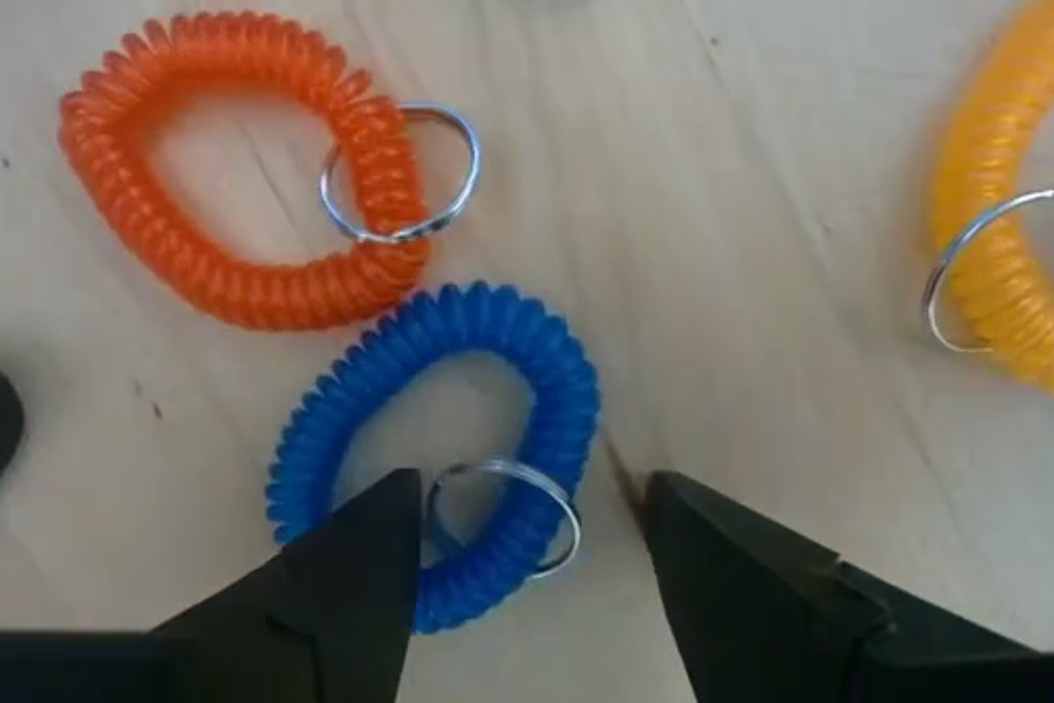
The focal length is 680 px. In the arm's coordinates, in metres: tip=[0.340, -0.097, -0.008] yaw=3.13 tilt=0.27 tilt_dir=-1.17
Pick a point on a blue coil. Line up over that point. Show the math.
Blue coil: at (440, 325)
Where the gripper would land: (535, 501)
Error right in the picture ~ -0.013 m
Error up in the picture ~ 0.028 m
Picture right, in the arm's axes = (cos(yaw), sin(yaw)) = (cos(3.13), sin(3.13)) = (-1.000, 0.012)
Picture up, in the arm's axes = (-sin(yaw), cos(yaw)) = (-0.012, -1.000)
Move = error right * picture right + error up * picture up = -0.013 * (-1.000, 0.012) + 0.028 * (-0.012, -1.000) = (0.013, -0.028) m
New position = tip + move = (0.340, -0.097) + (0.013, -0.028) = (0.353, -0.125) m
Distance to move = sqrt(0.013**2 + (-0.028)**2) = 0.031 m
Lined up already (within 0.02 m)? 0.031 >= 0.02, so no
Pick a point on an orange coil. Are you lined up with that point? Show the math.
Orange coil: at (222, 51)
Where the gripper would land: (535, 501)
Error right in the picture ~ -0.045 m
Error up in the picture ~ 0.068 m
Picture right, in the arm's axes = (cos(yaw), sin(yaw)) = (cos(3.13), sin(3.13)) = (-1.000, 0.012)
Picture up, in the arm's axes = (-sin(yaw), cos(yaw)) = (-0.012, -1.000)
Move = error right * picture right + error up * picture up = -0.045 * (-1.000, 0.012) + 0.068 * (-0.012, -1.000) = (0.044, -0.069) m
New position = tip + move = (0.340, -0.097) + (0.044, -0.069) = (0.384, -0.166) m
Distance to move = sqrt(0.044**2 + (-0.069)**2) = 0.082 m
Lined up (within 0.02 m)? 0.082 >= 0.02, so no
